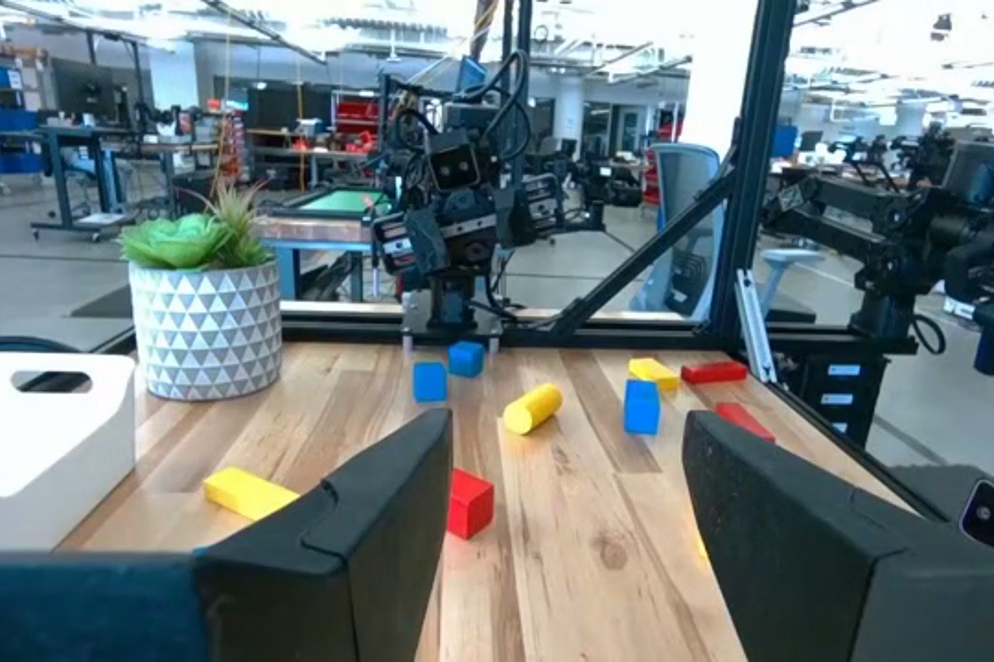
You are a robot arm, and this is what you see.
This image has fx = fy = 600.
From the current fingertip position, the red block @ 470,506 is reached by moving 47 millimetres left, 184 millimetres down and 235 millimetres forward.
